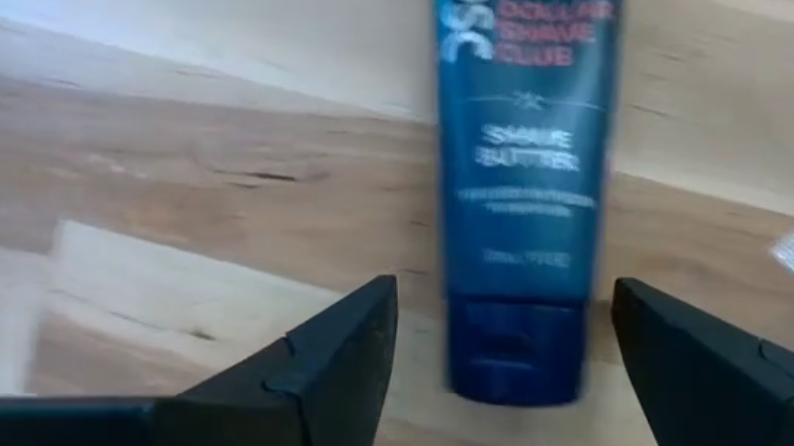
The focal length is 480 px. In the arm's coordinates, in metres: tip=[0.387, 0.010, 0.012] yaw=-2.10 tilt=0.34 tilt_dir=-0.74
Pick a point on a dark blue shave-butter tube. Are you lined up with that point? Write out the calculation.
Dark blue shave-butter tube: at (519, 168)
Going straight down, the gripper lands at: (504, 298)
Offset right in the image ≈ 0.000 m
Offset up in the image ≈ 0.028 m
Image right, in the arm's axes = (cos(yaw), sin(yaw)) = (cos(-2.10), sin(-2.10)) = (-0.505, -0.863)
Image up, in the arm's axes = (-sin(yaw), cos(yaw)) = (0.863, -0.505)
Move = offset right * image right + offset up * image up = 0.000 * (-0.505, -0.863) + 0.028 * (0.863, -0.505) = (0.024, -0.014) m
Goal = tip + move = (0.387, 0.010) + (0.024, -0.014) = (0.411, -0.004) m
Length of the move = sqrt(0.024^2 + (-0.014)^2) = 0.028 m
Lined up (within 0.02 m)? 0.028 >= 0.02, so no
